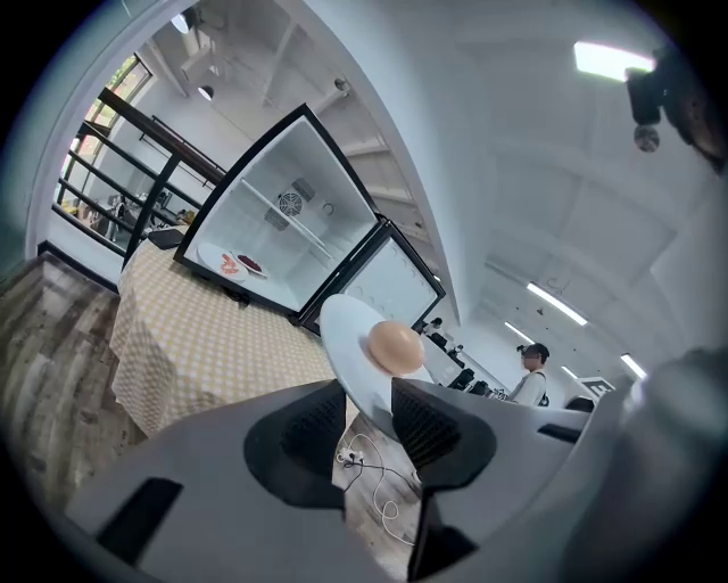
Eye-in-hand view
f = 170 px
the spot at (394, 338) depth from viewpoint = 0.124 m
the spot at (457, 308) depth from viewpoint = 4.317 m
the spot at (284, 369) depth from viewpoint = 0.364 m
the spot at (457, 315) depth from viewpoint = 4.794 m
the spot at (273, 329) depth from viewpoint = 0.461 m
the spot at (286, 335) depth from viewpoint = 0.486 m
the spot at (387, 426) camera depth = 0.087 m
